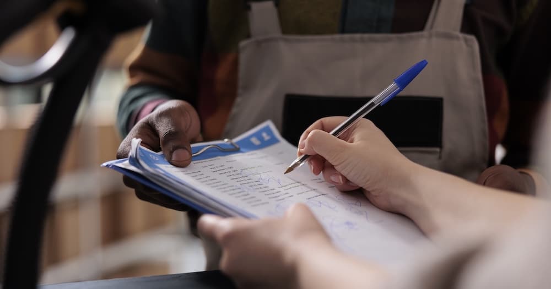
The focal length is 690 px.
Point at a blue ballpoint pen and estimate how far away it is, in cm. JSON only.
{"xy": [370, 106], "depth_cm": 57.8}
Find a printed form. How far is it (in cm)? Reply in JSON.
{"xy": [277, 191], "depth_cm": 54.3}
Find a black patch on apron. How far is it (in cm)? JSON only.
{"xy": [386, 117], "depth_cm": 71.0}
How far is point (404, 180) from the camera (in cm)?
52.9
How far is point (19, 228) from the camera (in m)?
0.42
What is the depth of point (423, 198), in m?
0.51
